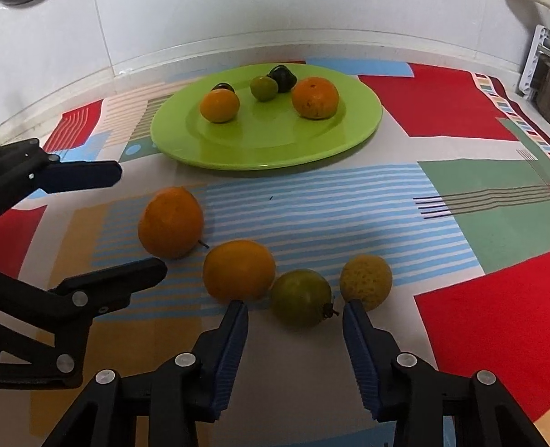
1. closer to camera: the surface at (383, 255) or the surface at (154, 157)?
The surface at (383, 255)
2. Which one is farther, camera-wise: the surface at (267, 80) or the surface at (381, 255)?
The surface at (267, 80)
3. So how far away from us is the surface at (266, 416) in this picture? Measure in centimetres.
10.1 cm
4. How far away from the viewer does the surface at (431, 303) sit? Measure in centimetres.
12.8 cm
